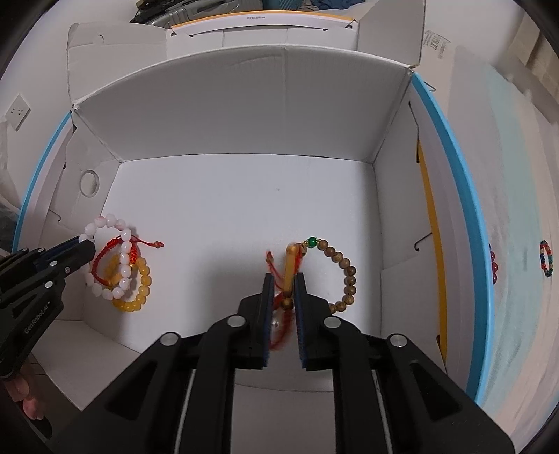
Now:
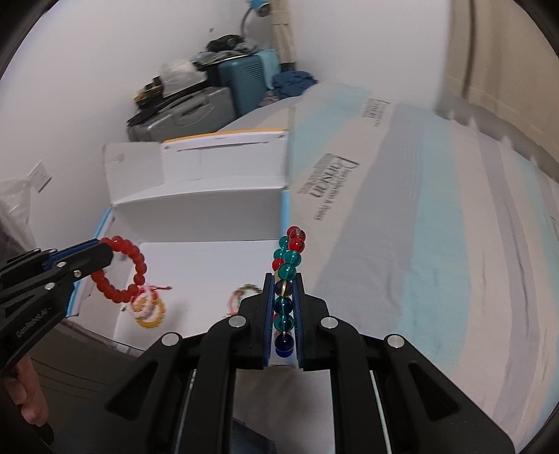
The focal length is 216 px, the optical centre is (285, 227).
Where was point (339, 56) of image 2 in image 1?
out of view
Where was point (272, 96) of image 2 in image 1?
[310, 6]
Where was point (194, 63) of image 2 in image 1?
out of view
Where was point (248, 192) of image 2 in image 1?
[342, 57]
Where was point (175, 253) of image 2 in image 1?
[172, 175]
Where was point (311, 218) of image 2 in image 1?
hidden
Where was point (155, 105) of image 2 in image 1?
[163, 4]
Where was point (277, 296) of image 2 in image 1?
on the gripper
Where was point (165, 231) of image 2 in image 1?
[156, 137]
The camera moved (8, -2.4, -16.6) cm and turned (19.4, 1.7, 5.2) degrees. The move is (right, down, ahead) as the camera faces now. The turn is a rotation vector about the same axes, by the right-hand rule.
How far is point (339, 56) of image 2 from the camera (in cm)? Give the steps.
In image 1: out of view, so can't triangulate
Depth by eye ≈ 86.6 cm
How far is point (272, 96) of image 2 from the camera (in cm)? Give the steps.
In image 1: (310, 6)
Lens distortion: too large to triangulate
Depth by eye ≈ 96.9 cm
